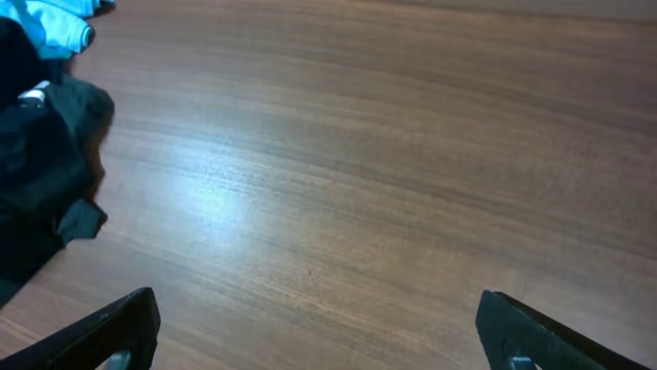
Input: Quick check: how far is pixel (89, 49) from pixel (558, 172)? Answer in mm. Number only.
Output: 653
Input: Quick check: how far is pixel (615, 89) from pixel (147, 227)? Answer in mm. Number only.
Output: 545
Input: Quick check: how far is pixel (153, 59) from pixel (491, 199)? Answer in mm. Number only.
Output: 482
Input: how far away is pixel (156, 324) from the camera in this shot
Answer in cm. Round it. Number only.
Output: 9
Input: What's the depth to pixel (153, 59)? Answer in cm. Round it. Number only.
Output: 48
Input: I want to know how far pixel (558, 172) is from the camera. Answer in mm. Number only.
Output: 331
